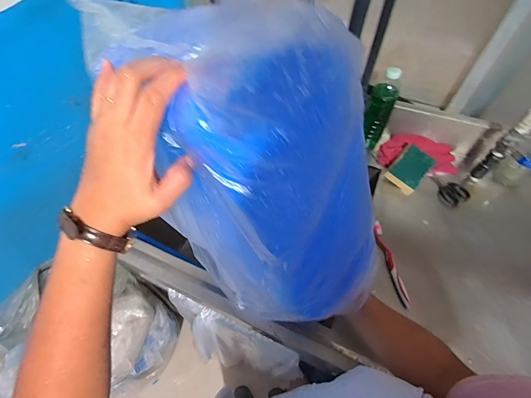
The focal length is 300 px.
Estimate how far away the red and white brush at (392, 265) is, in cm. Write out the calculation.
Edge pixels: (374, 224), (408, 309)
True size parallel to the image plane ≈ 19.3 cm
Size in pixels = √((408 - 374)² + (309 - 224)²) = 92 px
Distance = focal length × true size / size in pixels = 300 × 19.3 / 92 = 62.9 cm
